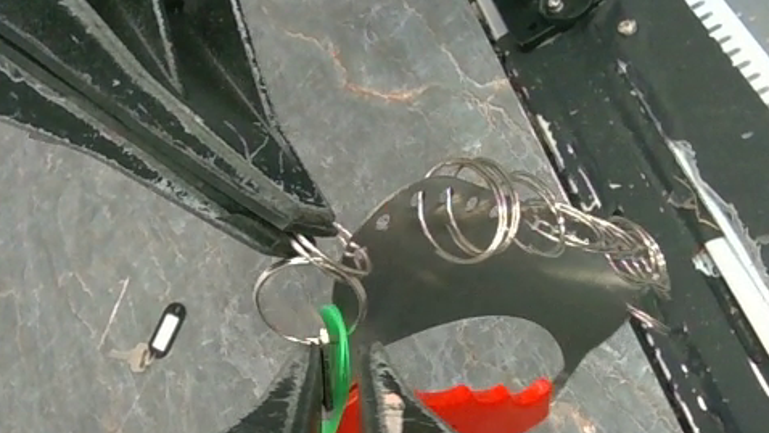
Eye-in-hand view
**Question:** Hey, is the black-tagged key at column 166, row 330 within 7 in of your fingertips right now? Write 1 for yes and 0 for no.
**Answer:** 0

